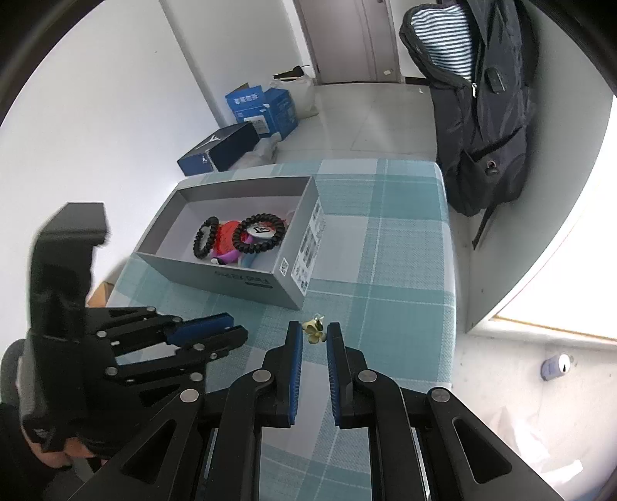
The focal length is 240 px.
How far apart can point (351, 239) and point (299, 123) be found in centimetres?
146.4

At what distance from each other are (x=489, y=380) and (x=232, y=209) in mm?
660

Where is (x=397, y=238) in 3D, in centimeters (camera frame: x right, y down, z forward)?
(7.5, -2.6, 20.7)

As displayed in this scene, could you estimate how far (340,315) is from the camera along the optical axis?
184 mm

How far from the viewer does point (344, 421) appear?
65 millimetres

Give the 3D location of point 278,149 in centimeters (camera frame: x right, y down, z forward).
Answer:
(-20.7, -65.6, 119.6)

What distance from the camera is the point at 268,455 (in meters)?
0.13

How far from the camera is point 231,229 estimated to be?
23.3 centimetres

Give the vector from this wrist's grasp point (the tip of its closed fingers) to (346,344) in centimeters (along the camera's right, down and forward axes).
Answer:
(2.2, 2.1, 4.1)

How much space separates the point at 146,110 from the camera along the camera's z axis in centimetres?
67.4

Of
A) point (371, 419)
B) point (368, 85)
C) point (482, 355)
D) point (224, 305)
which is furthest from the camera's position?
point (368, 85)

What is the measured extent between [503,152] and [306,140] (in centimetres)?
115.2

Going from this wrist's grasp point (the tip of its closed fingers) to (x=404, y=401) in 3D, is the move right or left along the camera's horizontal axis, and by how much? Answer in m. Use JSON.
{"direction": "right", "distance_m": 0.029}

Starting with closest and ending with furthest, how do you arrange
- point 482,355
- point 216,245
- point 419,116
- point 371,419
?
1. point 371,419
2. point 216,245
3. point 482,355
4. point 419,116

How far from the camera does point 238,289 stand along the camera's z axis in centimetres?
19.2

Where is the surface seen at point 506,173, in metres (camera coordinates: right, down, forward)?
(0.295, -0.144, 0.256)

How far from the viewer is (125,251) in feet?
2.60

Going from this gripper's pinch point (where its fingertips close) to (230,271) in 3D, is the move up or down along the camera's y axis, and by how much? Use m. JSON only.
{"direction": "up", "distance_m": 0.033}

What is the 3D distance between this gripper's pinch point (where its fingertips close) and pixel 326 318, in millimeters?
57

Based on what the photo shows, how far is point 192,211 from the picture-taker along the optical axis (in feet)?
0.89

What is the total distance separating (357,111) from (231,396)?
5.531 ft

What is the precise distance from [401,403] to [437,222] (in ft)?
0.62

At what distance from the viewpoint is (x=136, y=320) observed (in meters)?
0.14

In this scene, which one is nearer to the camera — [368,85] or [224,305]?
[224,305]

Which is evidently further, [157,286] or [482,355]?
[482,355]

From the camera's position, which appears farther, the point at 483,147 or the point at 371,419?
the point at 483,147

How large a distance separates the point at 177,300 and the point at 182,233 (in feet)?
0.28
